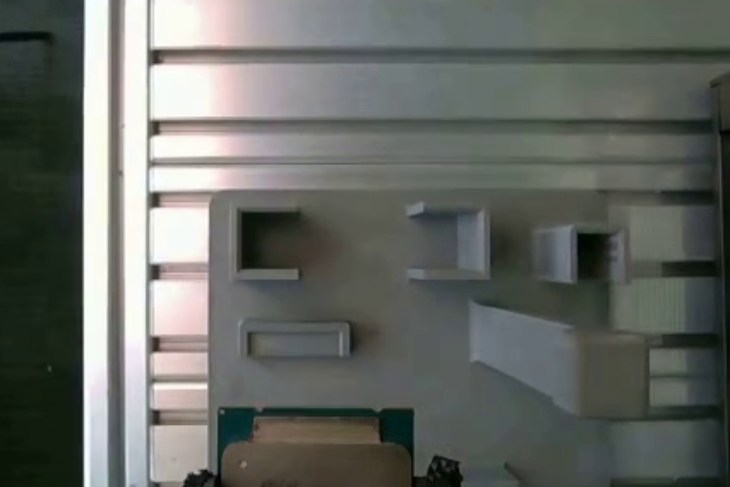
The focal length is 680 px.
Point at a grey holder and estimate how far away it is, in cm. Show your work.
Pixel: (571, 254)
Edge pixels: (533, 252), (626, 252)
Span in pixels = 626 - 533 = 93 px
Actual span: about 4.6 cm
Distance from the camera = focal length * actual span / span in pixels = 680 * 4.6 / 93 = 33.6 cm
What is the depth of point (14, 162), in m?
1.222
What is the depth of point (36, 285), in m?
1.212
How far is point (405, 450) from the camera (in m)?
0.155
